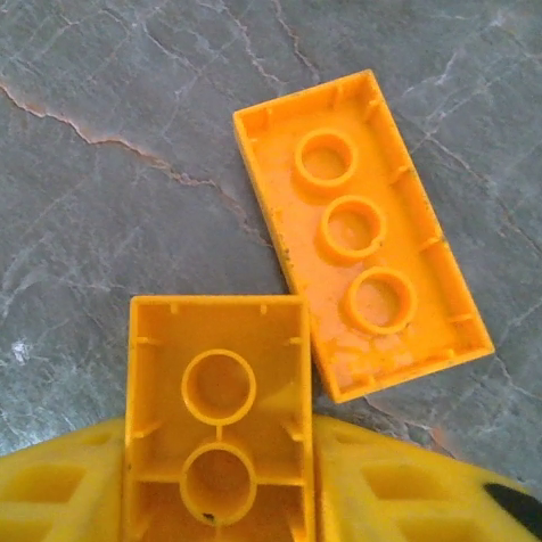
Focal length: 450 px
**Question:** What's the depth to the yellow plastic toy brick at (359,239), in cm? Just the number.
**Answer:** 9.3

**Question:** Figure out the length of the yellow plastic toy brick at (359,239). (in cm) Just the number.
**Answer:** 6.3

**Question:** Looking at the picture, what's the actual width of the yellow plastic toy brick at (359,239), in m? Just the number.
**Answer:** 0.032

